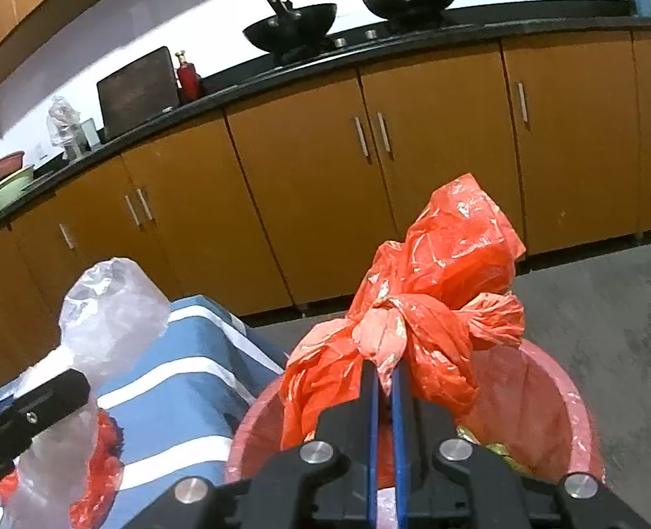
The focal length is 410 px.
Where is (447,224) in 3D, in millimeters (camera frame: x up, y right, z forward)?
(15, 45, 145)

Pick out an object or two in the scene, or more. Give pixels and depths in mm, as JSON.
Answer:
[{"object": "red bin", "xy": [577, 423], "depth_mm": 223}]

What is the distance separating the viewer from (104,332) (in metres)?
0.165

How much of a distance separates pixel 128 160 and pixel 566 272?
141.9cm

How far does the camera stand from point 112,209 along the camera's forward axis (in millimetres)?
1221

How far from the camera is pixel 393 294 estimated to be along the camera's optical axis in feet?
0.469

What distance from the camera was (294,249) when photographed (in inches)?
47.91

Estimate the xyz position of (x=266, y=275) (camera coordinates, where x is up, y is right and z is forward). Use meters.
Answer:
(-0.035, -0.188, 1.274)

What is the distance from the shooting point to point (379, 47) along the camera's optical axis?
89.7cm

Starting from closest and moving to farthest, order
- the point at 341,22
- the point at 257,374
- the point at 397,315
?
the point at 397,315, the point at 257,374, the point at 341,22

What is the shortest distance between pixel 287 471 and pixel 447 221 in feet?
0.350

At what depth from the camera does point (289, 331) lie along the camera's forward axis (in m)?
1.316

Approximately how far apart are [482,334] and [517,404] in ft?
0.809

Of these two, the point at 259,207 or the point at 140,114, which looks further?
the point at 140,114

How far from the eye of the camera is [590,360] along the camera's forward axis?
0.795m

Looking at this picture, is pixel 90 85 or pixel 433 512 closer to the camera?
pixel 433 512

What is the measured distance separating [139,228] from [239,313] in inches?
17.78

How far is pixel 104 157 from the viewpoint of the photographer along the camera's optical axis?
3.734 ft
